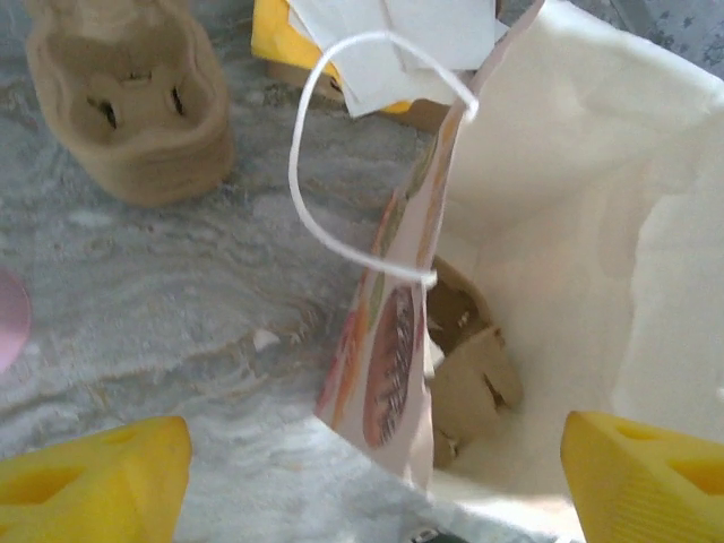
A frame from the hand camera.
Prompt: If the robot clears objects from right to left in the image, which does it pick first, the pink cup located at (x=14, y=299) or the brown pulp cup carrier located at (x=131, y=91)?
Response: the brown pulp cup carrier

Prompt: If a scanner read the photo column by column starting from the right, which would it reach first: the brown pulp cup carrier located at (x=131, y=91) or the pink cup located at (x=14, y=299)?
Response: the brown pulp cup carrier

Prompt: For the part of the paper bag located at (x=579, y=189) to be deleted by the crop, which half of the frame should be trimmed off, left or right?
Response: right

